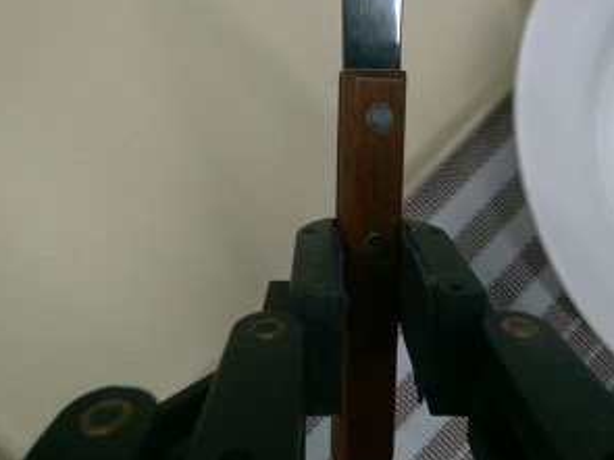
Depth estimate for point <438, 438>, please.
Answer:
It's about 163 millimetres away.
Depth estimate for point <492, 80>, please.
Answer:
It's about 169 millimetres away.
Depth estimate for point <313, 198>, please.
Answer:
It's about 168 millimetres away.
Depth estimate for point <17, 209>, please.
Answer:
It's about 169 millimetres away.
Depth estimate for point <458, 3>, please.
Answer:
It's about 175 millimetres away.
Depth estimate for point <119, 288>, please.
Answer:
It's about 166 millimetres away.
